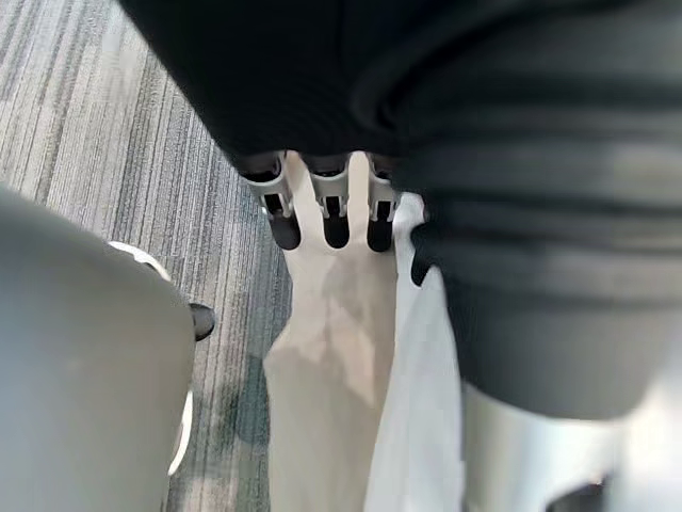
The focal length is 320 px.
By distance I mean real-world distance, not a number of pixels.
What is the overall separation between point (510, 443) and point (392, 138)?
6.9 centimetres

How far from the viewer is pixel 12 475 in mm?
96

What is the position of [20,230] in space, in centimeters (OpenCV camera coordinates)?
(-11.3, -1.2, 11.0)

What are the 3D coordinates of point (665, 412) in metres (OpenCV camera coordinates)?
(0.071, 0.033, 0.071)

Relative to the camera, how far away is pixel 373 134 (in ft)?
0.245

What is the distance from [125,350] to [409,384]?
0.415 ft

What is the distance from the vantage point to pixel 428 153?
2.52 inches

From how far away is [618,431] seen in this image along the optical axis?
0.069 m

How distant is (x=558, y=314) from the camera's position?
59mm

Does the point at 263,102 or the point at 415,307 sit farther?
the point at 415,307

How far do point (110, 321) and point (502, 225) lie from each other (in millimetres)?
156

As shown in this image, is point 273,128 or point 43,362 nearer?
point 273,128

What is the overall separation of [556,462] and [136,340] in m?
0.166

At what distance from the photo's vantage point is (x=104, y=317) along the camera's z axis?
5.38 inches

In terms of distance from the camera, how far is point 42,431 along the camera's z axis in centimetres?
10.6

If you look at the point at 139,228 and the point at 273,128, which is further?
the point at 139,228

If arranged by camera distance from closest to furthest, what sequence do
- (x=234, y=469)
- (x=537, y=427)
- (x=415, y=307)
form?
(x=537, y=427) < (x=415, y=307) < (x=234, y=469)

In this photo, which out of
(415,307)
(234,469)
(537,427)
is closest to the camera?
(537,427)

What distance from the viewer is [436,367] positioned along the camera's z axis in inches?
3.30

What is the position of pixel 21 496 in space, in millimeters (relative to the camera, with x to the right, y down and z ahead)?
(-102, 72, 97)

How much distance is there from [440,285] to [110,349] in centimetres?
14.0

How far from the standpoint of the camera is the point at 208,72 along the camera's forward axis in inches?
2.41

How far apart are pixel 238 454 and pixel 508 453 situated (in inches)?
25.05
